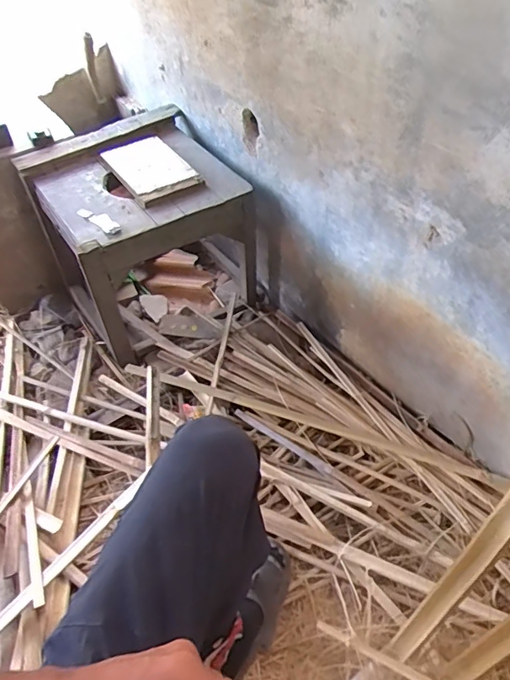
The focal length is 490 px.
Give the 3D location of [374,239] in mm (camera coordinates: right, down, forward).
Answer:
(230, -193, 925)

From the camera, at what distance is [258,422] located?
111.5cm

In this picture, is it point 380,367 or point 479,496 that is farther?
point 380,367

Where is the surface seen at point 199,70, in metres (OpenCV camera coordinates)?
(-0.130, -0.627, 1.123)

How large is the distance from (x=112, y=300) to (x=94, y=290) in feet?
0.155

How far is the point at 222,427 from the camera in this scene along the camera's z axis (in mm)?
542

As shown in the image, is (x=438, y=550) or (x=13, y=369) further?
(x=13, y=369)

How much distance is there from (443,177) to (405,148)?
0.252 ft

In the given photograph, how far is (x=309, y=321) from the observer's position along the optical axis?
128.0cm

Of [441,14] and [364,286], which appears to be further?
[364,286]

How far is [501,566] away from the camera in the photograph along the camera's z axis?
2.913ft

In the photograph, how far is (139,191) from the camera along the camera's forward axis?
105.6 centimetres

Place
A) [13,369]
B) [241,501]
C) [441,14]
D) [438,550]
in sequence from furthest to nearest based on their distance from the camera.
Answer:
[13,369] → [438,550] → [441,14] → [241,501]

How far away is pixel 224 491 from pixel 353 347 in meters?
0.718

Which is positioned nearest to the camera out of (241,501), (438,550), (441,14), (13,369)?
(241,501)

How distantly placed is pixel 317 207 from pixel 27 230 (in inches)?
28.27

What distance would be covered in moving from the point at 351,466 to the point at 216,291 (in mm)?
656

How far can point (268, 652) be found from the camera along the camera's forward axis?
0.861 m

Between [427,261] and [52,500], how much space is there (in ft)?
2.829

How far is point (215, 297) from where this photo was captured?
1.417 meters

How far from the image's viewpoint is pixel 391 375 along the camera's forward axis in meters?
1.096

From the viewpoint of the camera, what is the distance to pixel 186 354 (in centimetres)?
122.4

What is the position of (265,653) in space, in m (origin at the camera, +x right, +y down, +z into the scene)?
(0.019, 0.543, 0.857)
